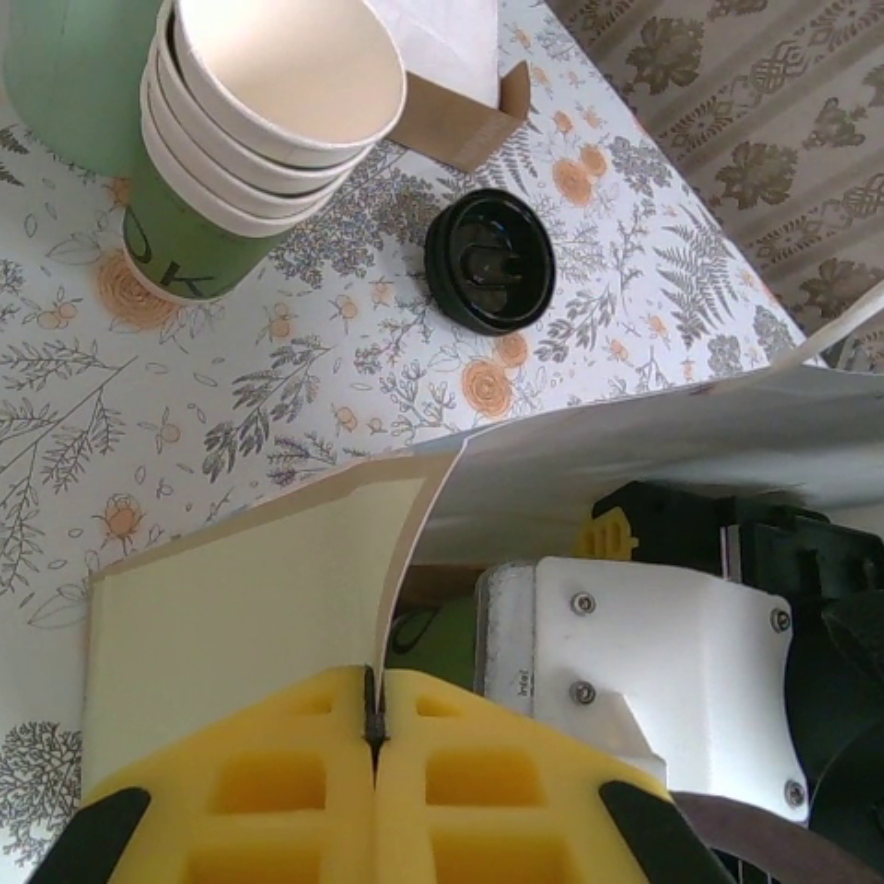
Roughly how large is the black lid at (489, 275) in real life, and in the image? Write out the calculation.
Real span ~ 9.2 cm
Opposite edges: (489, 190), (489, 334)
Span in pixels = 334 - 190 = 144 px
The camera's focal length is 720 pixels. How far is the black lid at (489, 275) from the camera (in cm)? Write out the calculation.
Depth = focal length * real span / span in pixels = 720 * 9.2 / 144 = 46.0 cm
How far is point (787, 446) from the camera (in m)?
0.195
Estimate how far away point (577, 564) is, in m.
0.173
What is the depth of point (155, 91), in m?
0.255
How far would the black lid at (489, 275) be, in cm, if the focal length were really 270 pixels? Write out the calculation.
Depth = focal length * real span / span in pixels = 270 * 9.2 / 144 = 17.2 cm
